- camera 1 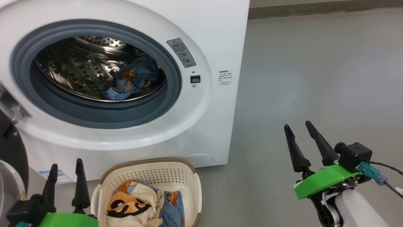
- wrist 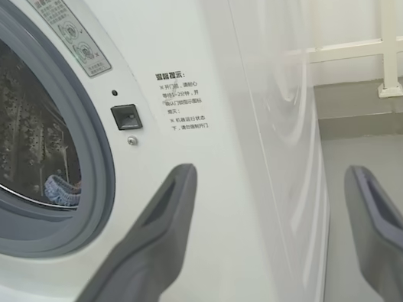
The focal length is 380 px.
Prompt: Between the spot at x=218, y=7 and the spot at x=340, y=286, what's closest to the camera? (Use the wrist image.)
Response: In the comparison between the spot at x=218, y=7 and the spot at x=340, y=286, the closer to the camera is the spot at x=218, y=7.

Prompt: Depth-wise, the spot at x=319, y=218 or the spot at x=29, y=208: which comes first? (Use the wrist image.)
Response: Of the two, the spot at x=319, y=218 and the spot at x=29, y=208, the one nearest the camera is the spot at x=29, y=208.

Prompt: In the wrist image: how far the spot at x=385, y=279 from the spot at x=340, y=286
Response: Between the spot at x=385, y=279 and the spot at x=340, y=286, the distance is 0.660 m.

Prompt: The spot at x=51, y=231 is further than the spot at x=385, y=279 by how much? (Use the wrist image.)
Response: Along the optical axis, the spot at x=51, y=231 is offset behind the spot at x=385, y=279 by 0.391 m.

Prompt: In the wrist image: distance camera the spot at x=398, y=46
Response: The z-distance from the camera to the spot at x=398, y=46 is 1.037 m.

